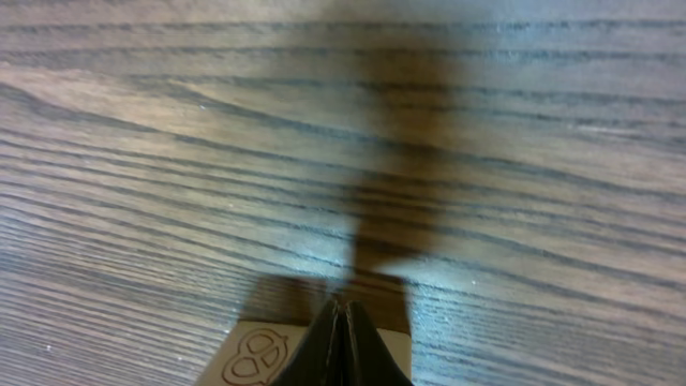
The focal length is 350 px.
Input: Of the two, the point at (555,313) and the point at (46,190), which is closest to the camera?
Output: the point at (555,313)
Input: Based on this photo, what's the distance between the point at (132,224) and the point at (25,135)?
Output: 0.046 metres
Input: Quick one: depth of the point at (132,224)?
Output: 0.120 metres
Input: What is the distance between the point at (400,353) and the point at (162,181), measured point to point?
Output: 0.094 metres
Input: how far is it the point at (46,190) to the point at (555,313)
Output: 0.173 metres
